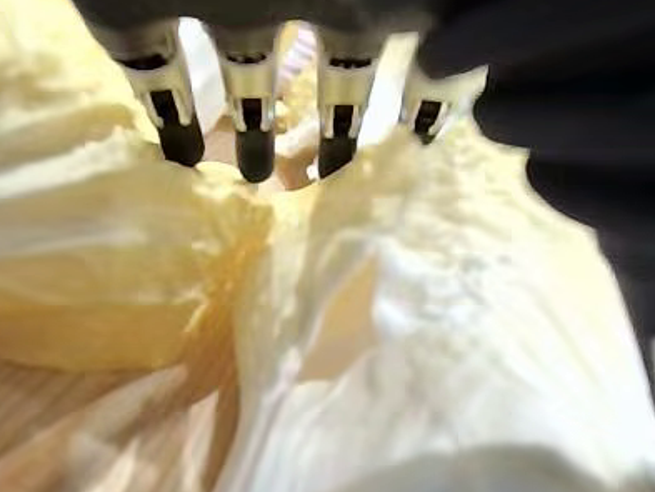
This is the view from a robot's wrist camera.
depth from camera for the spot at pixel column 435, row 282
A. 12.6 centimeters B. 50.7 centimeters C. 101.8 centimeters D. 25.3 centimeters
A.

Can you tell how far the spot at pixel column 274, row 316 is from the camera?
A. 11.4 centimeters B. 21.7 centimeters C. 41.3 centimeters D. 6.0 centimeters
A.

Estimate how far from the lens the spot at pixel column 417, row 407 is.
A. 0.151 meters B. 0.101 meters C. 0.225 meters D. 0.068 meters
B.

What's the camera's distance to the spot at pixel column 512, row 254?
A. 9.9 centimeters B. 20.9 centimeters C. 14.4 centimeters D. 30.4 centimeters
C.

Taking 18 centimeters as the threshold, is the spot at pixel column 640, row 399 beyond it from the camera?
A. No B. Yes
A.

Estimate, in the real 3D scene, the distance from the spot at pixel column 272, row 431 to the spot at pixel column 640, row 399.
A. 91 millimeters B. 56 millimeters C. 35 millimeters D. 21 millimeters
A.

